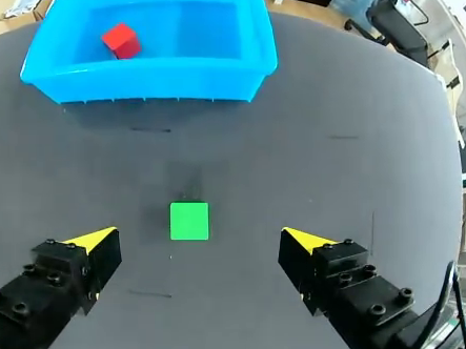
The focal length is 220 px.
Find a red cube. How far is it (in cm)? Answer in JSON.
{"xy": [120, 39], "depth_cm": 19.0}
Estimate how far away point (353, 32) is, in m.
1.175
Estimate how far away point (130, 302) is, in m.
0.168
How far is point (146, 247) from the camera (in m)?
0.181
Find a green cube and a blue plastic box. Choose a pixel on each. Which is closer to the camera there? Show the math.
Green cube: at (187, 216), depth ≈ 16.3 cm
Blue plastic box: at (197, 14), depth ≈ 23.6 cm
Depths: 16.3 < 23.6
Answer: green cube
